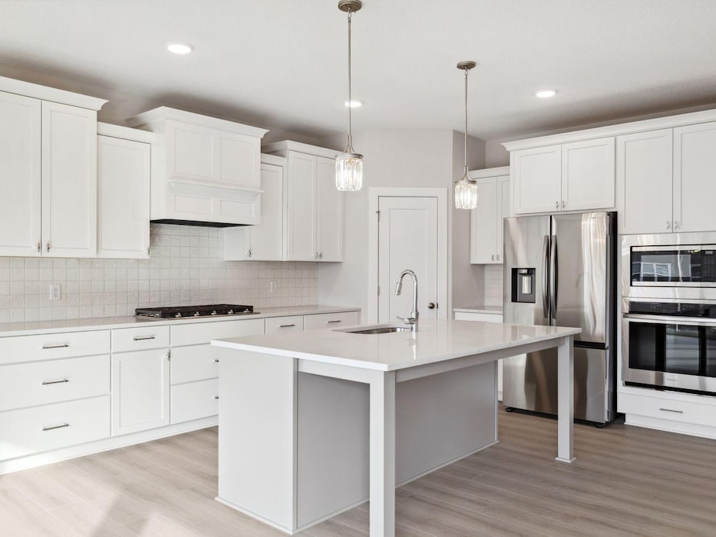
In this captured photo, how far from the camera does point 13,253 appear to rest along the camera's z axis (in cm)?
357

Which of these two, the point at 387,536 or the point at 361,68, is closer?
the point at 387,536

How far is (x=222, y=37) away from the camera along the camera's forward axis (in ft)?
11.2

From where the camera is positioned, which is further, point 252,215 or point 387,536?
point 252,215

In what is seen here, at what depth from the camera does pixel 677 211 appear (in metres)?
4.35

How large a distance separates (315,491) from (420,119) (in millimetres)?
3573

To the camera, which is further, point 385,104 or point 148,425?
point 385,104

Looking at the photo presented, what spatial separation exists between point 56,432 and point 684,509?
359 cm

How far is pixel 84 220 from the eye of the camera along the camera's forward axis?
12.7 ft

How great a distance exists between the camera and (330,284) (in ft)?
19.6

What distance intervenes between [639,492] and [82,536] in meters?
2.85

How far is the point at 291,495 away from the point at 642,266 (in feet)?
10.8

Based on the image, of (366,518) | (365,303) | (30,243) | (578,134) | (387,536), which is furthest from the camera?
(365,303)

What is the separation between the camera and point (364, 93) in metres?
4.50

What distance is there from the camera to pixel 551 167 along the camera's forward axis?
497 centimetres

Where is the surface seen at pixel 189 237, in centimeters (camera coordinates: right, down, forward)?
(-144, -27, 488)

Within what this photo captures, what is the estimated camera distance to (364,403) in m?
3.03

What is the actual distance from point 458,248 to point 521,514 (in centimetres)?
314

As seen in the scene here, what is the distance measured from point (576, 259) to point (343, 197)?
2334 mm

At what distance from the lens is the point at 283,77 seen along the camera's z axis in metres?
4.14

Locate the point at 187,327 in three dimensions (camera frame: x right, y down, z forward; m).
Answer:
(-1.26, 0.44, 4.24)

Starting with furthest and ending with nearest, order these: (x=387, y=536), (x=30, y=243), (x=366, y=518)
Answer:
(x=30, y=243), (x=366, y=518), (x=387, y=536)

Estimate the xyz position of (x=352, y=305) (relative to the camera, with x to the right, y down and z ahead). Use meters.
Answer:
(-0.06, 0.37, 5.74)
